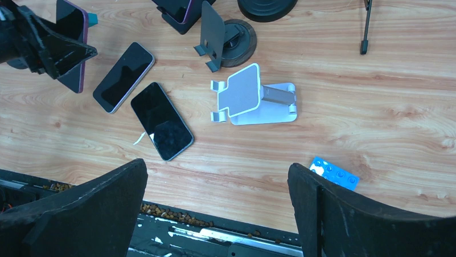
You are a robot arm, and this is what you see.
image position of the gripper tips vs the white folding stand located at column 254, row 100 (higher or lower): lower
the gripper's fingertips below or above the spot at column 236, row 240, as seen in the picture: above
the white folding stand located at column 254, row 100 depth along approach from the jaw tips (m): 0.16
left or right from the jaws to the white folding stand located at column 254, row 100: right
